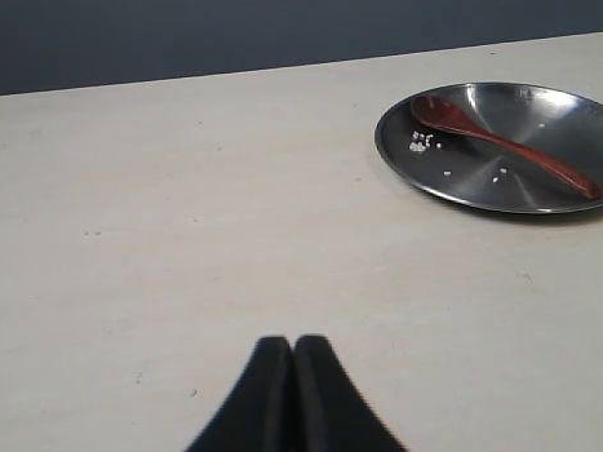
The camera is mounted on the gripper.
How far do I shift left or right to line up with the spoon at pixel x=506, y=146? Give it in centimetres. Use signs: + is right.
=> 16
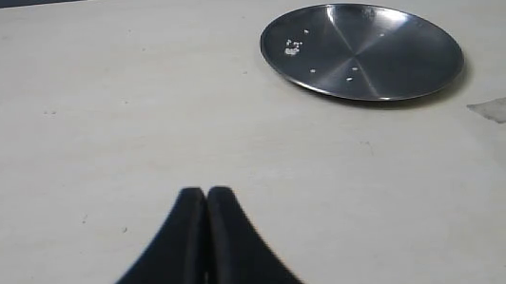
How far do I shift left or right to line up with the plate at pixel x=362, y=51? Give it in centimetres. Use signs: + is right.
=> 17
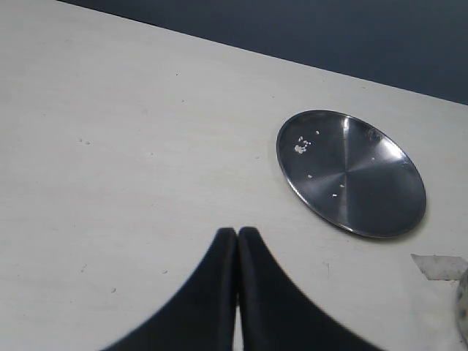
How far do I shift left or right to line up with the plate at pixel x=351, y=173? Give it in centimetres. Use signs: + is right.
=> 15
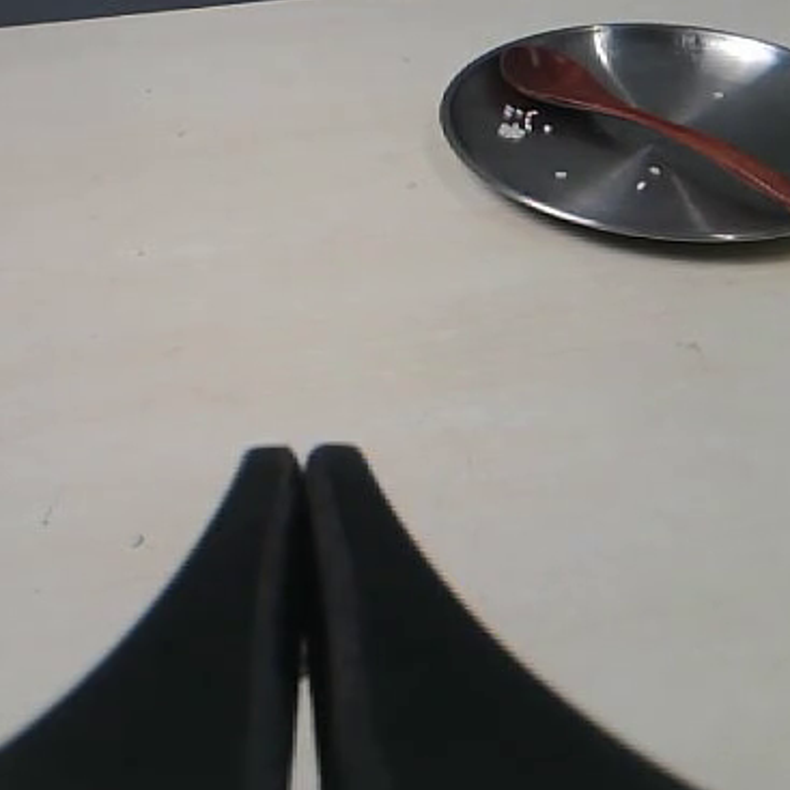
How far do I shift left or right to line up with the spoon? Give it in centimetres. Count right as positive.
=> 18
